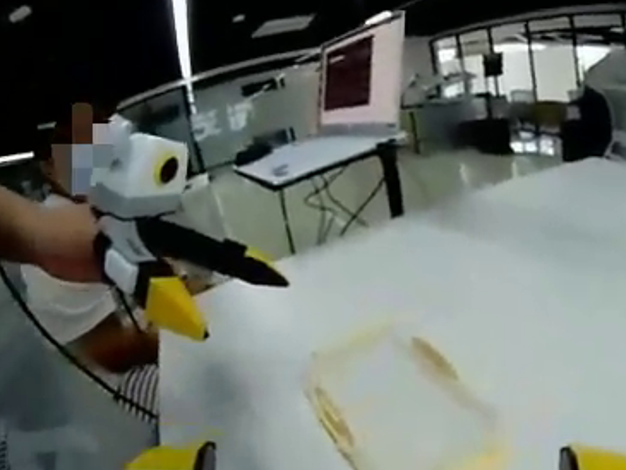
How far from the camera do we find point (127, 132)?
0.870 feet

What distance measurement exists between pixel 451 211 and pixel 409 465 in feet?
1.693

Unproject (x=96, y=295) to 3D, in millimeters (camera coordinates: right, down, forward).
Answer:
(-421, 97, 606)

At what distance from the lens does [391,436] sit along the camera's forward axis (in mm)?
235

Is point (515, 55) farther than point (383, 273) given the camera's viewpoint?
Yes

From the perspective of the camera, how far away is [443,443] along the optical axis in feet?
0.705

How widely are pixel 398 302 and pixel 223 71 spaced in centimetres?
534.1

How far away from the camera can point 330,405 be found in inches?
9.58

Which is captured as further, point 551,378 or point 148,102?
point 148,102

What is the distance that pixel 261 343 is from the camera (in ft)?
1.311

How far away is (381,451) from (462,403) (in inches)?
2.98

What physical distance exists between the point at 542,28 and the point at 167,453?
223.42 inches

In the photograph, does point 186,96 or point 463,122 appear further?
point 186,96

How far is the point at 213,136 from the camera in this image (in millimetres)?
4960

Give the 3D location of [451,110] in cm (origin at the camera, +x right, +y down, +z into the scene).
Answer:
(176.0, -171.3, 440.2)

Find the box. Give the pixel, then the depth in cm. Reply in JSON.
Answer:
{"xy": [403, 419], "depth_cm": 24.8}

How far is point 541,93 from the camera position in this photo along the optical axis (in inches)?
158.80

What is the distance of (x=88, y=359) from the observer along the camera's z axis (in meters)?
0.588
